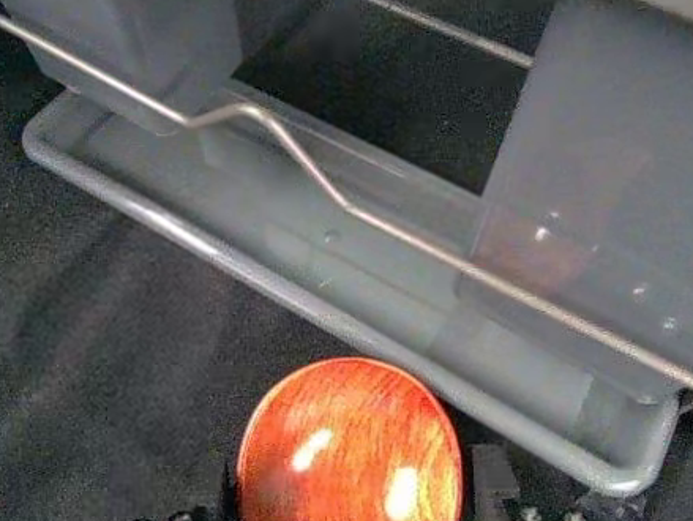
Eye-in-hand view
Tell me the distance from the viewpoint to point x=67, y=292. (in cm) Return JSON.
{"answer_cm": 21.4}
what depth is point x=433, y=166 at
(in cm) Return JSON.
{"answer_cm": 25.0}
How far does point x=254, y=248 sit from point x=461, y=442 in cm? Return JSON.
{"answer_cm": 9.2}
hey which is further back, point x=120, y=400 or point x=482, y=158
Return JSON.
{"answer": "point x=482, y=158"}
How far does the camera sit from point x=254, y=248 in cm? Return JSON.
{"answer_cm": 21.4}
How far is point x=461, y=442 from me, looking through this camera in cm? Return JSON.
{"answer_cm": 19.8}
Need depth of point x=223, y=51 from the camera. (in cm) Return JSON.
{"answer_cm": 18.7}
